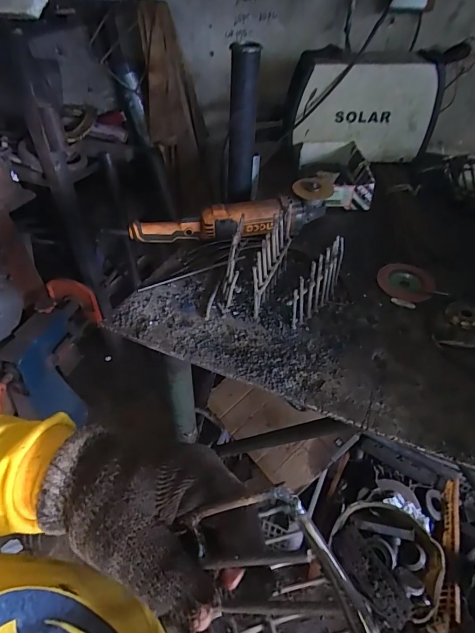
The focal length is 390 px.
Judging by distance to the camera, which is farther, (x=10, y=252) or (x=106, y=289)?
(x=106, y=289)

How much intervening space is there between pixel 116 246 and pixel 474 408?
122.9 cm

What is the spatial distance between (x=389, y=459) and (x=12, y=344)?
1.209 metres

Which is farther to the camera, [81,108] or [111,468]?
[81,108]

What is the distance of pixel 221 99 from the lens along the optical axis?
1.299 meters

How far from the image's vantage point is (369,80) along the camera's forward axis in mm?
867

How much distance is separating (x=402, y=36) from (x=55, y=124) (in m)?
0.906

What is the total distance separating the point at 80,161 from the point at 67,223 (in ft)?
0.681

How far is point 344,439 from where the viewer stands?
1.108 m

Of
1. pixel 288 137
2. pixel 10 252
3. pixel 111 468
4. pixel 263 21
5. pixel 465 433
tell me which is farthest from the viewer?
pixel 10 252

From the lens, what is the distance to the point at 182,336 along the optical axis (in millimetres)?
568

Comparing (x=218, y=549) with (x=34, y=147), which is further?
(x=34, y=147)

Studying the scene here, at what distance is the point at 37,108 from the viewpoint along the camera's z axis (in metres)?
1.023

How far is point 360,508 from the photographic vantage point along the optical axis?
105.8cm

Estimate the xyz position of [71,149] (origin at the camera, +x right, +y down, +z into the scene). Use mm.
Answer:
(-509, -514, 1211)

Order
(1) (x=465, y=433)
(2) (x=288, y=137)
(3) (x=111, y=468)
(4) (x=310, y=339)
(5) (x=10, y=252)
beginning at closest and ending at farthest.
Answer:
(3) (x=111, y=468)
(1) (x=465, y=433)
(4) (x=310, y=339)
(2) (x=288, y=137)
(5) (x=10, y=252)

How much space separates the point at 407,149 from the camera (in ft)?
3.182

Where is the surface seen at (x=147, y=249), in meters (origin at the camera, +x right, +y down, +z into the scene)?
(-0.362, -0.271, 1.591)

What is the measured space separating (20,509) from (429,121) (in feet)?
3.489

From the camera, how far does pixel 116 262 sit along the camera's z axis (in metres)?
1.449

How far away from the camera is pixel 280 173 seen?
0.998 meters

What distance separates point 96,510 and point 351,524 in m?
1.008

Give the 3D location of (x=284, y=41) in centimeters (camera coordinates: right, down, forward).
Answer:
(13.3, -78.4, 112.2)
